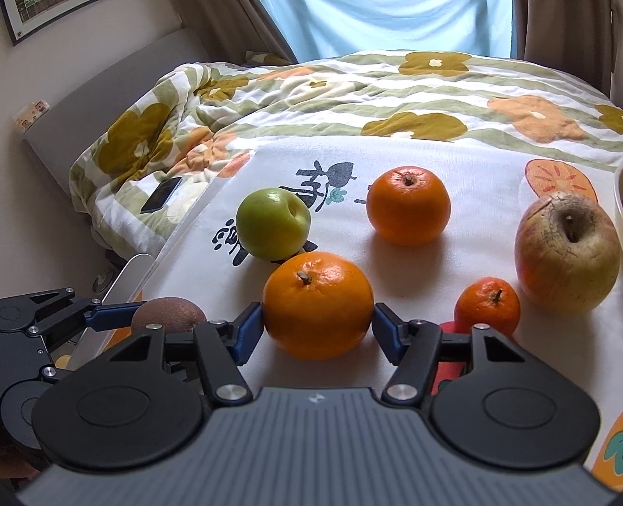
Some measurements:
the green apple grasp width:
52 mm.
